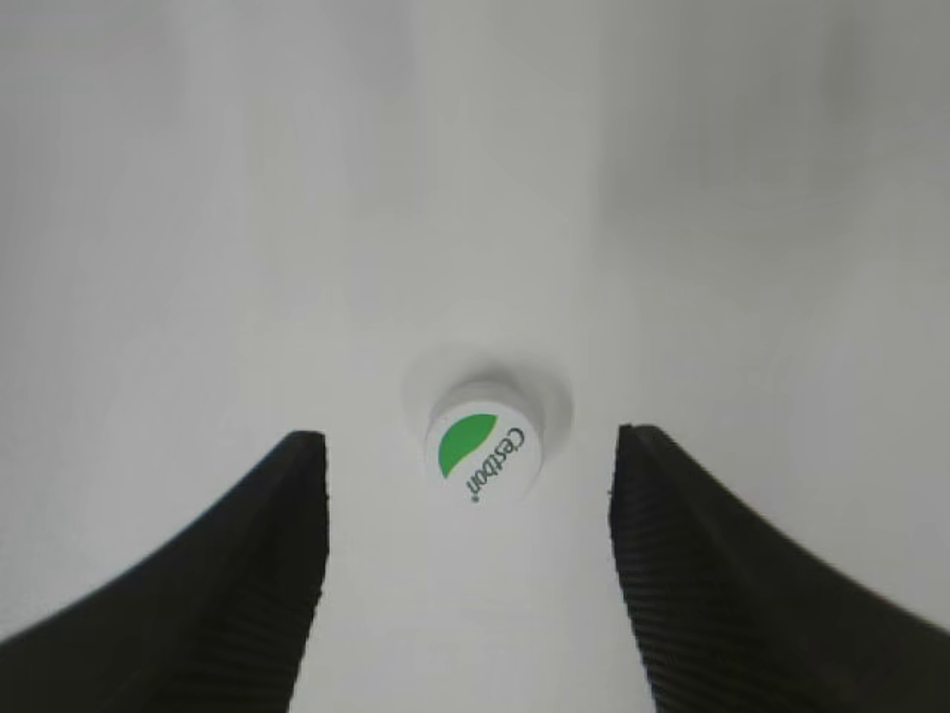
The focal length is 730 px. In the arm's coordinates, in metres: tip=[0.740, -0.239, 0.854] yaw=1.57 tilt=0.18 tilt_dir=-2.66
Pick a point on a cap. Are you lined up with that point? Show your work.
Cap: at (484, 443)
Spot straight below the gripper: (494, 326)
Gap right in the picture ≈ -0.002 m
Gap up in the picture ≈ -0.027 m
Picture right, in the arm's axes = (cos(yaw), sin(yaw)) = (cos(1.57), sin(1.57)) = (0.001, 1.000)
Picture up, in the arm's axes = (-sin(yaw), cos(yaw)) = (-1.000, 0.001)
Move = gap right × picture right + gap up × picture up = -0.002 × (0.001, 1.000) + (-0.027) × (-1.000, 0.001) = (0.027, -0.002) m
Target = tip + move = (0.740, -0.239) + (0.027, -0.002) = (0.767, -0.241) m
Distance to move = √(0.027² + (-0.002)²) = 0.027 m
Lined up (within 0.02 m)? 0.027 ≥ 0.02, so no
